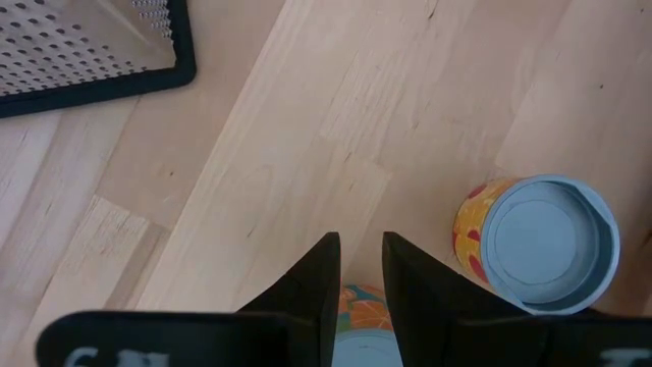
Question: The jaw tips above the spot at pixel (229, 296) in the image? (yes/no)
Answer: yes

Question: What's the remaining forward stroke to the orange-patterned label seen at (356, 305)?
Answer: 0.027 m

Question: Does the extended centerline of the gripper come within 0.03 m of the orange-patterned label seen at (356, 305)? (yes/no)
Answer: no

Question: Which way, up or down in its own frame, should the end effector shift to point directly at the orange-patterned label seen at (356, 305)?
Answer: down

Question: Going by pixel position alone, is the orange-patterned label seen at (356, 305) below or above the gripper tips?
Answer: below

